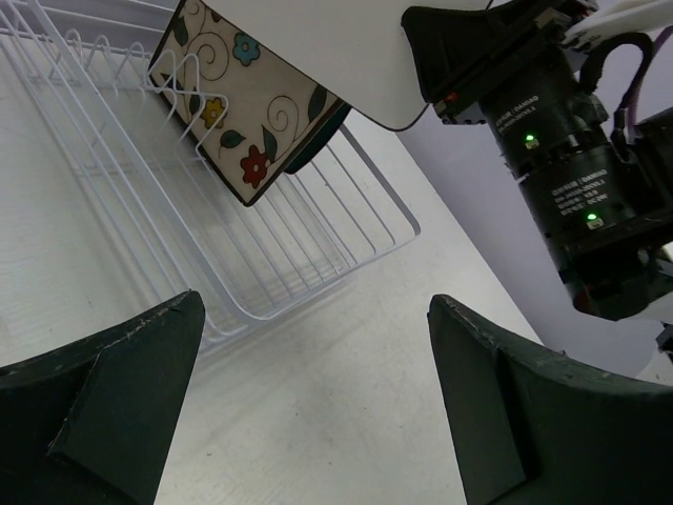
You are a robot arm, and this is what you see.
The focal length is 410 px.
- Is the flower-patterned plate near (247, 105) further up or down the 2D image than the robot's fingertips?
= up
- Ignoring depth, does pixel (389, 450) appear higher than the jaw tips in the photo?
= no
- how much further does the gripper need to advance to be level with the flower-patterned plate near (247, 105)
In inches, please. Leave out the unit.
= 12.3
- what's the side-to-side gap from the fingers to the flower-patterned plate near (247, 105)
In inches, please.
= left: 3.2
